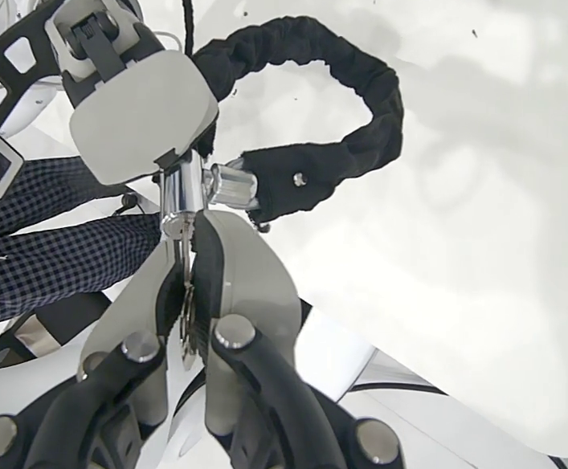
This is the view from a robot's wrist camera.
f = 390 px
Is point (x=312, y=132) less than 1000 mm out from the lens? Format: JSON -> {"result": true}
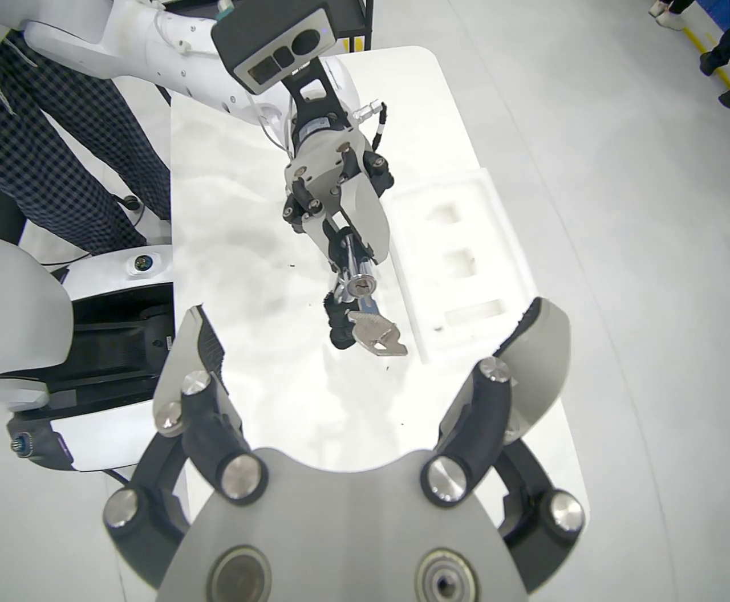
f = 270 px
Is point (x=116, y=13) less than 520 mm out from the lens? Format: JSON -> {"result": true}
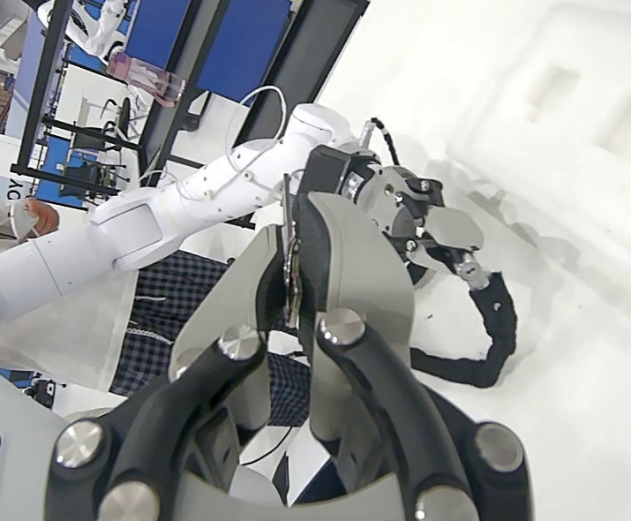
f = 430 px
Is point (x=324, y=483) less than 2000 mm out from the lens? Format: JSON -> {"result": true}
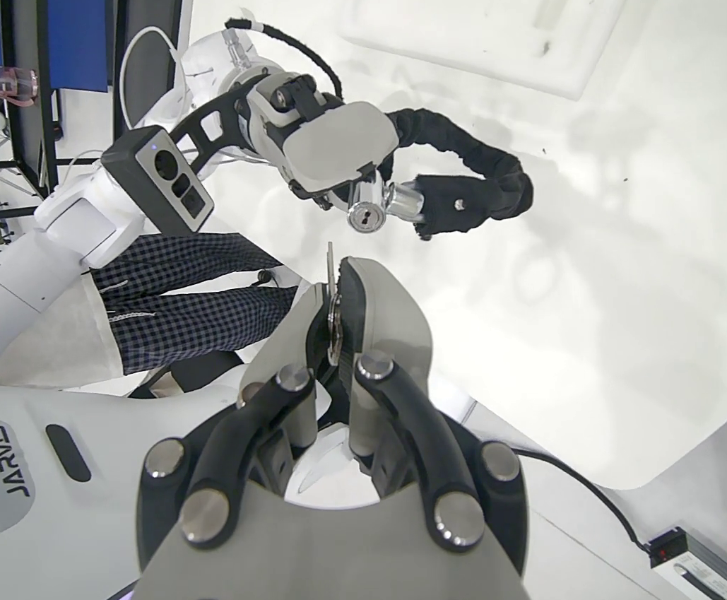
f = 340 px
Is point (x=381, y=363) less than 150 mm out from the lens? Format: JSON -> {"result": true}
